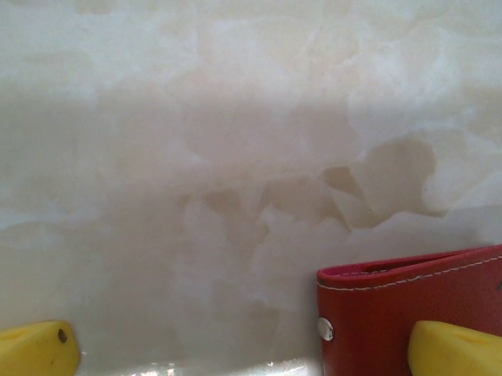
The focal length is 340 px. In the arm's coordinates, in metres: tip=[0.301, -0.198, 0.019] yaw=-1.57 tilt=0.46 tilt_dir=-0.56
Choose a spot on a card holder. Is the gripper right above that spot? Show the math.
Card holder: at (399, 322)
Where the gripper would land: (232, 324)
Offset right in the image ≈ 0.042 m
Offset up in the image ≈ 0.004 m
Image right, in the arm's axes = (cos(yaw), sin(yaw)) = (cos(-1.57), sin(-1.57)) = (0.001, -1.000)
Image up, in the arm's axes = (-sin(yaw), cos(yaw)) = (1.000, 0.001)
Move = offset right * image right + offset up * image up = 0.042 * (0.001, -1.000) + 0.004 * (1.000, 0.001) = (0.004, -0.042) m
Goal = tip + move = (0.301, -0.198) + (0.004, -0.042) = (0.305, -0.240) m
Length of the move = sqrt(0.004^2 + (-0.042)^2) = 0.042 m
Lined up (within 0.02 m)? 0.042 >= 0.02, so no
